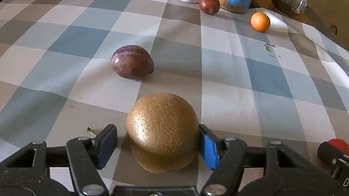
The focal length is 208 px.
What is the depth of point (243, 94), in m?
0.218
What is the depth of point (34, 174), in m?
0.060
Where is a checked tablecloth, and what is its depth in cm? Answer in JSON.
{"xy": [87, 38], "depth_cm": 25.9}
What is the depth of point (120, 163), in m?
0.149
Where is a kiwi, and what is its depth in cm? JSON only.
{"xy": [162, 131], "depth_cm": 12.3}
